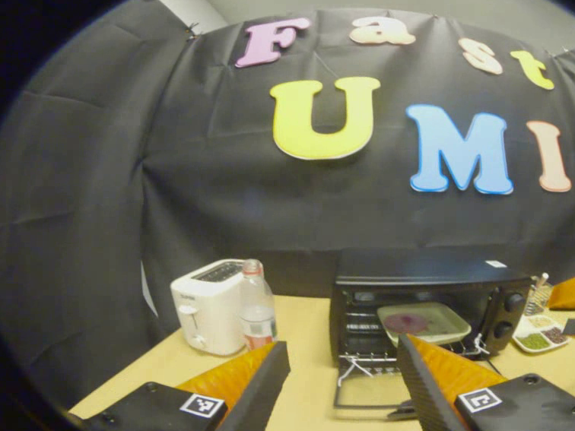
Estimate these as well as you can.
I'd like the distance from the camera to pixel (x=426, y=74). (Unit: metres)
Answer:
~0.617 metres.
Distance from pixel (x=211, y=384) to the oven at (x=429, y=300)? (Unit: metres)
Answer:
~0.525 metres.
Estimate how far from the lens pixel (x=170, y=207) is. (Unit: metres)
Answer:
~0.820 metres.
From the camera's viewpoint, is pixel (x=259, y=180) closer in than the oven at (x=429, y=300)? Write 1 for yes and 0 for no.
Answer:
0
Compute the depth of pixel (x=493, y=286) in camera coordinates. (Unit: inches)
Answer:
~10.5 inches.
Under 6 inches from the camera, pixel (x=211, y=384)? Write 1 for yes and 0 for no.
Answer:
1
